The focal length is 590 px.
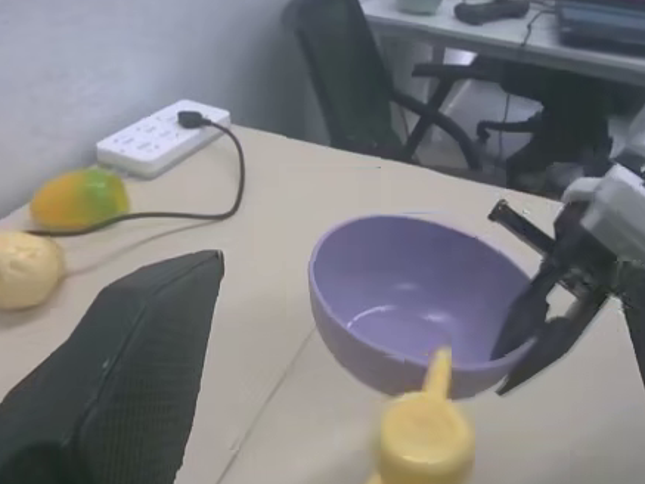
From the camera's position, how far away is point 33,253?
49.3cm

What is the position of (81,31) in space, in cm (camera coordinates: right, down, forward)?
(-26.1, -23.0, 66.2)

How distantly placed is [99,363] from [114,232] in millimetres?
595

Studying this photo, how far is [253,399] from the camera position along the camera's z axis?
443 millimetres

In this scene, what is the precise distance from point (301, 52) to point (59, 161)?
0.427 m

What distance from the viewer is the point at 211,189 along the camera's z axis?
692mm

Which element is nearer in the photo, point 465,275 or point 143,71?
point 465,275

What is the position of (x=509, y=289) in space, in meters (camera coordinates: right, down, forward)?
(0.109, 0.028, 0.335)

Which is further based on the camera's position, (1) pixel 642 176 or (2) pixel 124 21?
(2) pixel 124 21

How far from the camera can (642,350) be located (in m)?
0.091

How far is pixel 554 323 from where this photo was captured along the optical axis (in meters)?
0.294

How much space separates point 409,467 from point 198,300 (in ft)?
0.341

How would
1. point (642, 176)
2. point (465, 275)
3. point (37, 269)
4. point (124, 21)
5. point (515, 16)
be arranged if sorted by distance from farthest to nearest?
point (515, 16), point (124, 21), point (37, 269), point (465, 275), point (642, 176)

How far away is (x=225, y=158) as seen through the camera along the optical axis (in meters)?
0.757

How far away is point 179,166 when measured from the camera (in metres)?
0.736

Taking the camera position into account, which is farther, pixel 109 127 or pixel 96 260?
pixel 109 127

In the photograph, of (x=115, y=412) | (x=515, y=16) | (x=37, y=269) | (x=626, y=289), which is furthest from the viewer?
(x=515, y=16)

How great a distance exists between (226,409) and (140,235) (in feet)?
0.848

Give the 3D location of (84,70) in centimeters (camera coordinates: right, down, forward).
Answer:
(-26.4, -19.2, 67.6)

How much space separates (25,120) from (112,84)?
122 mm

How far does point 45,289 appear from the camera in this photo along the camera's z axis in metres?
0.504

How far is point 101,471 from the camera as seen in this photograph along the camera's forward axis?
0.208 feet

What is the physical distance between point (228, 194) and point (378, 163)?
0.211 m
